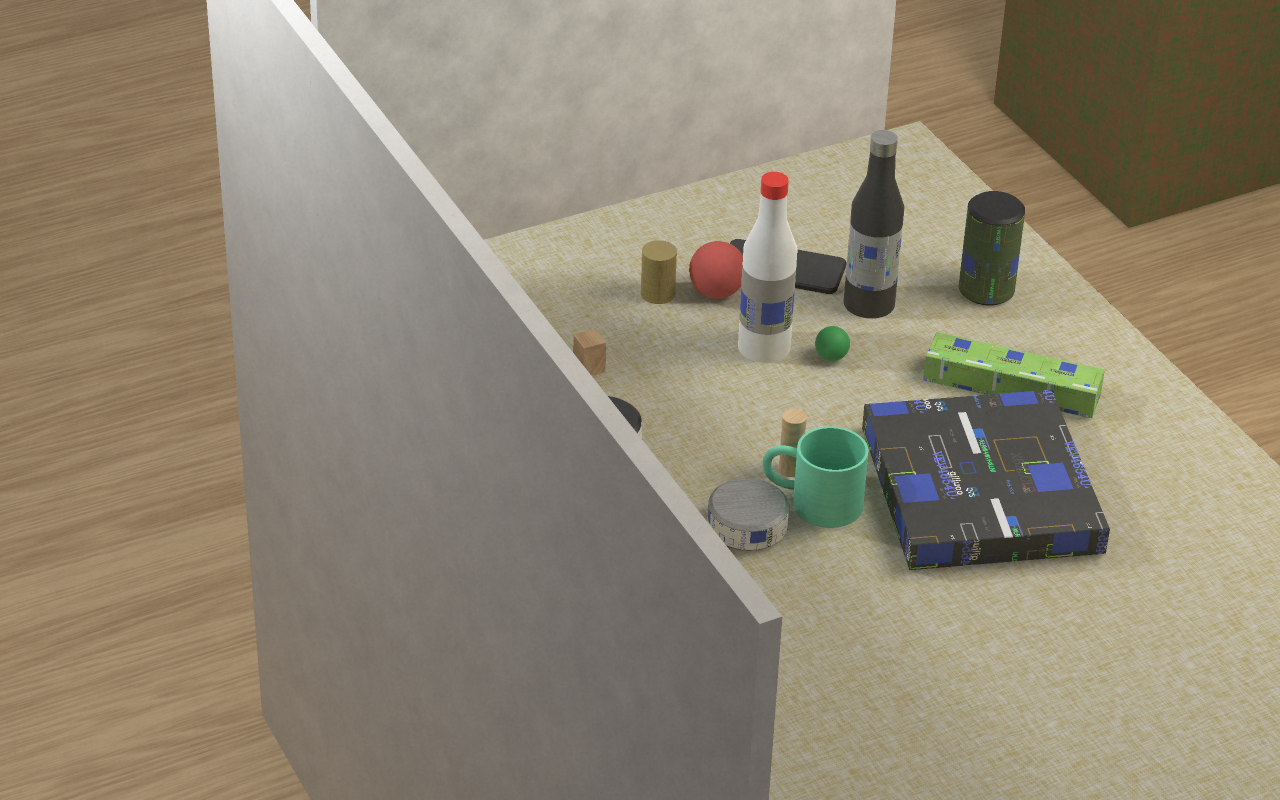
Query: Estimate the camera's range to the bottle seen at <768, 277>. I need it in metres.
Result: 3.27 m.
Query: i need the depth for the box seen at <983, 480>
I need it in metres.
Result: 3.13 m.
Query: What distance is the ball seen at <716, 269> from the camera at? I need it in metres.
Result: 3.39 m.
Query: Can you tell how far the point at <927, 369> is from the camera? I need it in metres.
Result: 3.31 m.
Query: Distance of the point at <113, 236> from the lens? I need it in metres.
Result: 4.64 m.
Query: Please tell me the depth of the point at <1093, 701> as seen from the camera. I need it in metres.
Result: 2.93 m.
Query: Check if the point at <41, 646> is closer to camera than the point at <1022, 404>. Return a boolean.
Result: False
